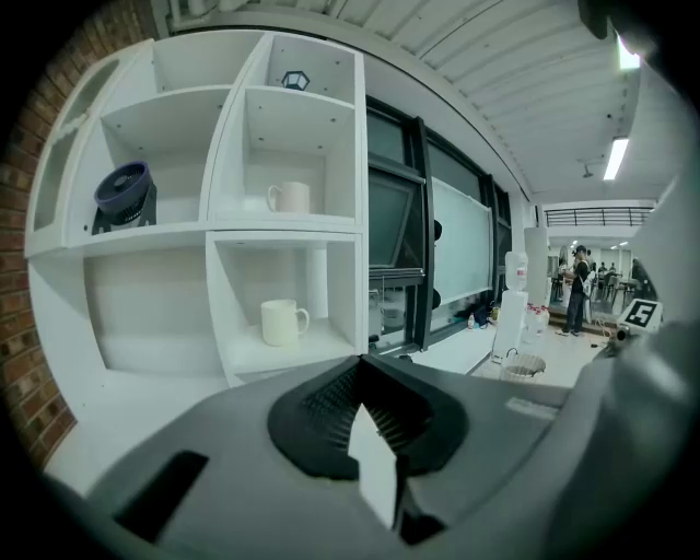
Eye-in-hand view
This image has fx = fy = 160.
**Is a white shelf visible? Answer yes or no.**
Yes.

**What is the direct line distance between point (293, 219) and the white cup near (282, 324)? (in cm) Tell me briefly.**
Approximately 22.3 cm.

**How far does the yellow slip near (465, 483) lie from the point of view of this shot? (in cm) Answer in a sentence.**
This image doesn't seem to have a yellow slip in it.

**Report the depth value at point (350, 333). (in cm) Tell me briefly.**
Looks like 37.0 cm.

